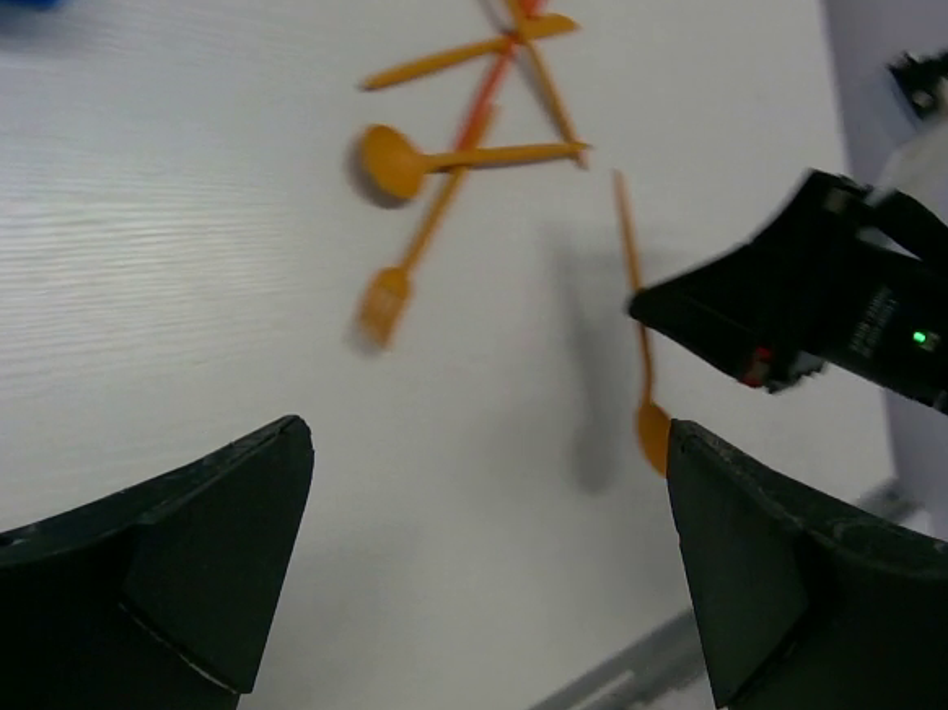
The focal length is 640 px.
Does the orange spoon @ 653,420 appear on the left or right relative to the tool tip?
1. right
2. left
Answer: 1. right
